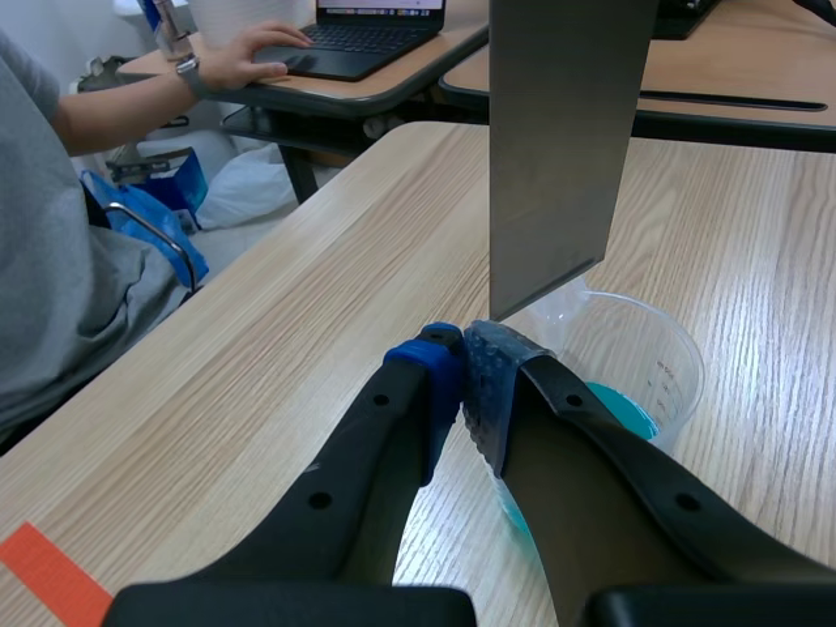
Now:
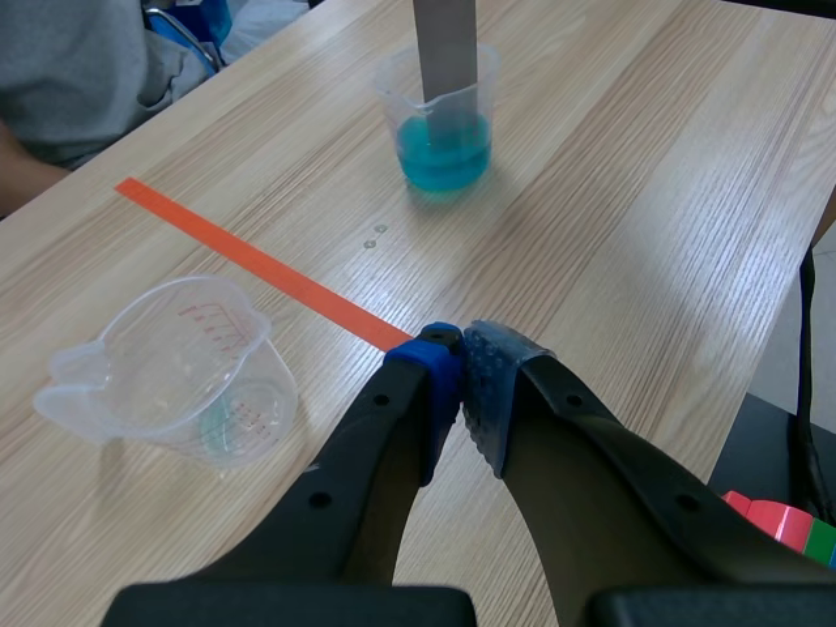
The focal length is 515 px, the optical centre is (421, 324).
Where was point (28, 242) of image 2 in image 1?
out of view
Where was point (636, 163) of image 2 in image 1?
out of view
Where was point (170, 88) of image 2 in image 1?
[126, 301]
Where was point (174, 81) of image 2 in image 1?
[131, 291]
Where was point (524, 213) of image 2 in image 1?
hidden
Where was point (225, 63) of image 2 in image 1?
[201, 227]
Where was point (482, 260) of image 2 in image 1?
out of view
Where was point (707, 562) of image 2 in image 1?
on the gripper
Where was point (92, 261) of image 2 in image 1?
out of view
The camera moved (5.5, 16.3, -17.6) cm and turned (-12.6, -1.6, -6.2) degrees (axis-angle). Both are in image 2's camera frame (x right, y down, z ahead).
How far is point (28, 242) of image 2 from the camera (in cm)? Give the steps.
Match in image 1: out of view, so can't triangulate
Depth ≈ 45.0 cm
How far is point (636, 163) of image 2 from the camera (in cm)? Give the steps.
Match in image 1: out of view, so can't triangulate
Depth ≈ 42.1 cm
